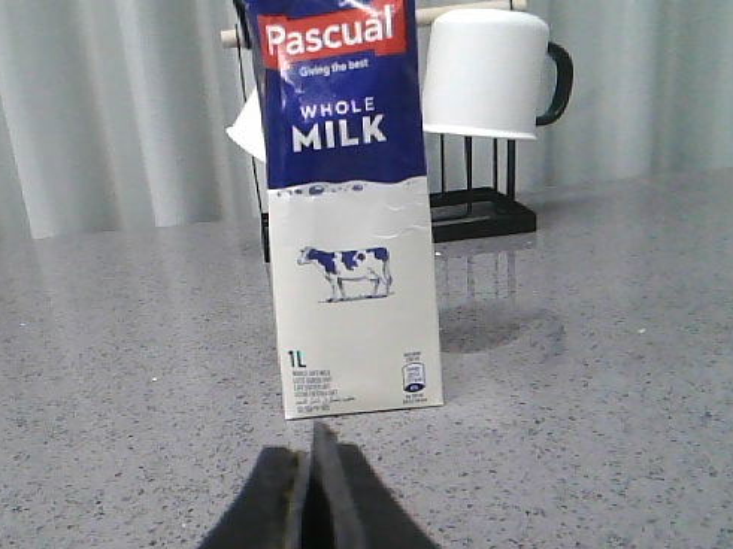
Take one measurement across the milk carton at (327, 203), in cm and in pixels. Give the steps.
True size ~ 6.5 cm
Endpoints: (268, 209), (427, 195)
Size in pixels = sqrt((427 - 268)**2 + (209 - 195)**2) = 160 px
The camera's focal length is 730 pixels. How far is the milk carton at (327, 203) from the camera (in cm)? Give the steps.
Depth = focal length * true size / size in pixels = 730 * 6.5 / 160 = 29.7 cm
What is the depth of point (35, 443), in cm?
34.7
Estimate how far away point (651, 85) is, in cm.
73.5
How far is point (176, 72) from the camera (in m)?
0.73
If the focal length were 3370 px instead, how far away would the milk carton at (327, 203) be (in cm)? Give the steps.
Depth = focal length * true size / size in pixels = 3370 * 6.5 / 160 = 136.9 cm
